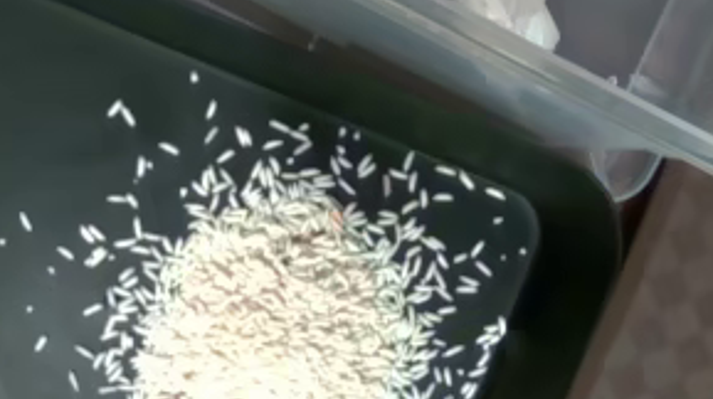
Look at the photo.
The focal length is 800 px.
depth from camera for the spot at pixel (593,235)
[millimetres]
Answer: About 252 mm from the camera.
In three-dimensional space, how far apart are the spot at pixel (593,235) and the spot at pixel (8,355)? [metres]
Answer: Roughly 0.190 m.
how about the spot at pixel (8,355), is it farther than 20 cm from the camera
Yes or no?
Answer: Yes
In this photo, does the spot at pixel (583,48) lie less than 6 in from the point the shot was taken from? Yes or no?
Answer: No
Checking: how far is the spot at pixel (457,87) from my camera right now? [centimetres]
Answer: About 24.7 cm from the camera.
